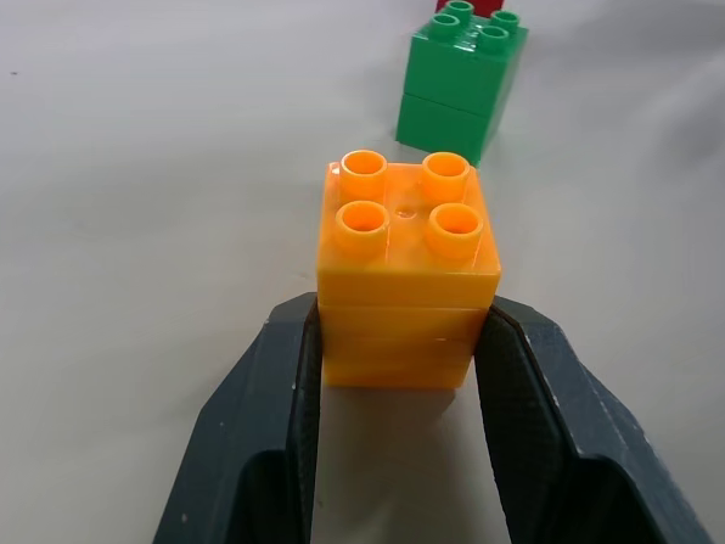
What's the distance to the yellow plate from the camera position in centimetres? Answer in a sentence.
I can't answer that: there isn't a yellow plate in the photo.
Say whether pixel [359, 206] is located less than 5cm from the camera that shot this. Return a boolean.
False
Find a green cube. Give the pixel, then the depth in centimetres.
[461, 84], 15.4cm
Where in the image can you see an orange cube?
[405, 272]
